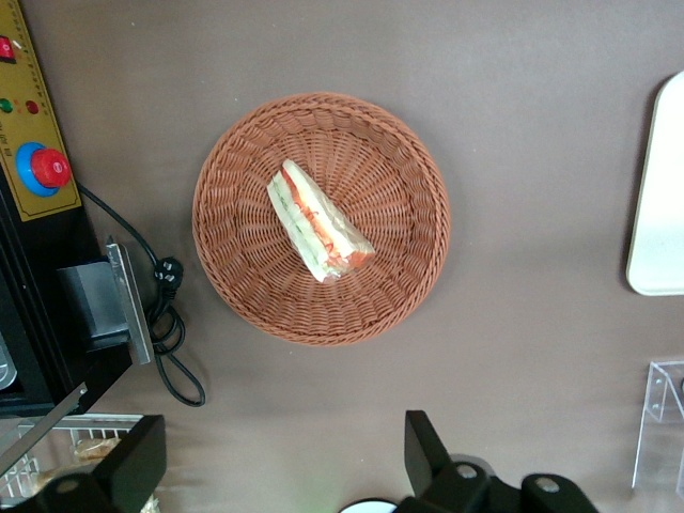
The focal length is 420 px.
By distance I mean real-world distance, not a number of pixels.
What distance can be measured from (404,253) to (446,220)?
2.66 inches

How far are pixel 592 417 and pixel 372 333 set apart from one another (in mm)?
352

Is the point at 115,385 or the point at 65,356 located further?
the point at 115,385

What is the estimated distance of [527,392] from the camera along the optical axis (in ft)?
1.877

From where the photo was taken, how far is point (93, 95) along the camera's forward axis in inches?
19.14

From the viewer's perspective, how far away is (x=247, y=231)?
19.94 inches

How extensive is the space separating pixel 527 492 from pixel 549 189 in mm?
468

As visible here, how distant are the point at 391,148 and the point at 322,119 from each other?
8.3 cm

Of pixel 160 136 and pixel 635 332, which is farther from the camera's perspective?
pixel 635 332

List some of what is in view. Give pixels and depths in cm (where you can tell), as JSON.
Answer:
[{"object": "basket", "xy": [406, 277], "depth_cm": 49.5}, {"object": "sandwich", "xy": [319, 222], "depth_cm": 44.0}, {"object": "cable", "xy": [169, 353]}]

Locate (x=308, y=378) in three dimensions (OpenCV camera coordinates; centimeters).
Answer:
(-5.1, 16.3, 57.8)

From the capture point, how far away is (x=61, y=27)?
0.468 metres

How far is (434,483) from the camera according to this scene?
0.103 m

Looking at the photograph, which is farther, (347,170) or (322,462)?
(322,462)

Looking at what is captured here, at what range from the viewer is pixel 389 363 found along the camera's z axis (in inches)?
22.33

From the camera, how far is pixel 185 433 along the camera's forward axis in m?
0.611

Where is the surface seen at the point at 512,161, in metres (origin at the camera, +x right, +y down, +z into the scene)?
(0.199, -0.119, 0.492)

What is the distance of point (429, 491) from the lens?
10.0 centimetres
